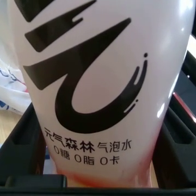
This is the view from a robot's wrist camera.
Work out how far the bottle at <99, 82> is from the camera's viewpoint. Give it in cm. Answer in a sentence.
From where the picture was taken, the bottle at <99, 82> is about 5.8 cm away.
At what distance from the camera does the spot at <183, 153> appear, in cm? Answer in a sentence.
Measured from the camera, the spot at <183, 153> is 7.7 cm away.
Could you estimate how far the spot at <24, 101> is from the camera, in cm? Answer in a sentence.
In camera coordinates, the spot at <24, 101> has a depth of 23.4 cm.
